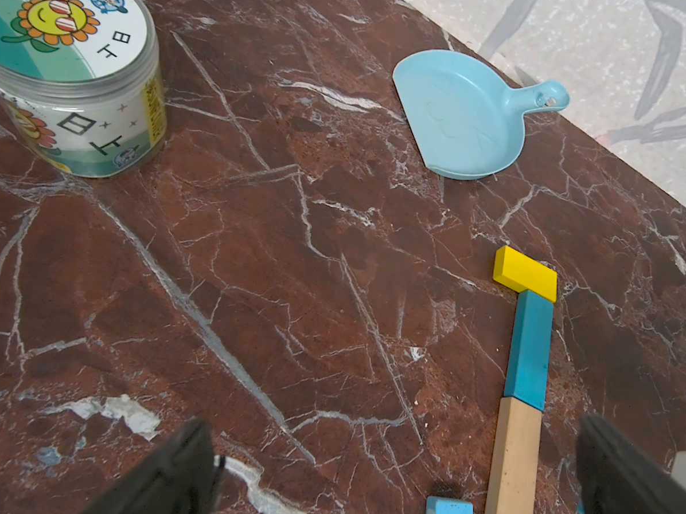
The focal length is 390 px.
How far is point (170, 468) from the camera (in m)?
0.078
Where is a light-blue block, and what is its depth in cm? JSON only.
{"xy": [447, 513], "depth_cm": 24.9}
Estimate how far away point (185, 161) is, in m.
0.286
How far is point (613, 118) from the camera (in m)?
0.513
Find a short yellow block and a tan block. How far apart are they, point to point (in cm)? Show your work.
Short yellow block: at (519, 272), depth ~ 35.4 cm
Tan block: at (511, 487), depth ~ 27.2 cm
Offset in the image plane ~ 13.5 cm
Depth offset = 35.4 - 27.2 = 8.2 cm
Straight-line distance = sqrt(offset in the image plane**2 + depth offset**2) = sqrt(13.5**2 + 8.2**2) = 15.8 cm
